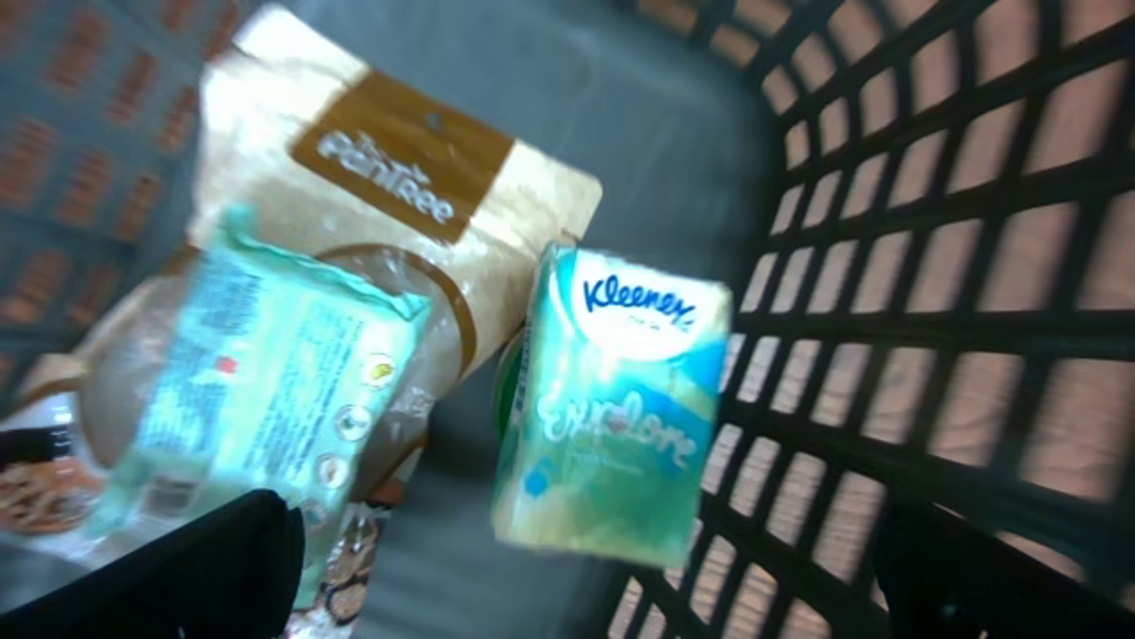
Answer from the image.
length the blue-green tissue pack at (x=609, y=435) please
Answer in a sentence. At its longest, the blue-green tissue pack at (x=609, y=435) measures roughly 74 millimetres.
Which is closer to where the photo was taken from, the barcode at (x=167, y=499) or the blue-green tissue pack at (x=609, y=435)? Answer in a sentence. Depth-wise, of the barcode at (x=167, y=499) and the blue-green tissue pack at (x=609, y=435), the nearer is the blue-green tissue pack.
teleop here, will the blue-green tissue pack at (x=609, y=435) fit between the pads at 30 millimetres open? no
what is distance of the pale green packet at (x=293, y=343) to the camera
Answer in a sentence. The camera is separated from the pale green packet at (x=293, y=343) by 183 millimetres.
